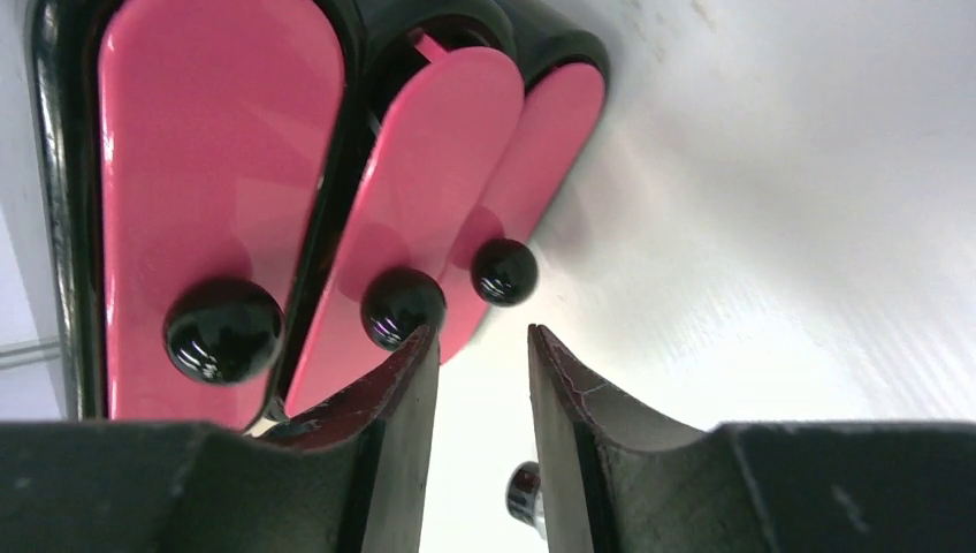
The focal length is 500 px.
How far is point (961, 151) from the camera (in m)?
0.14
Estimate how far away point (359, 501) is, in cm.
6.3
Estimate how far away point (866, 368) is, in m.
0.16
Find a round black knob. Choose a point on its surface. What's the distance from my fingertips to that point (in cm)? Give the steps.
Where the fingertips would meet: pixel (480, 334), depth ≈ 15.0 cm
Round black knob: pixel (225, 325), depth ≈ 13.3 cm
Ahead = object depth - fingertip depth = 13.3 - 15.0 = -1.7 cm
Right of the fingertips ≈ -6.8 cm
Down from the fingertips ≈ -0.4 cm
Straight-line distance = √(ahead² + right² + down²) = √((-1.7)² + (-6.8)² + (-0.4)²) = 7.0 cm
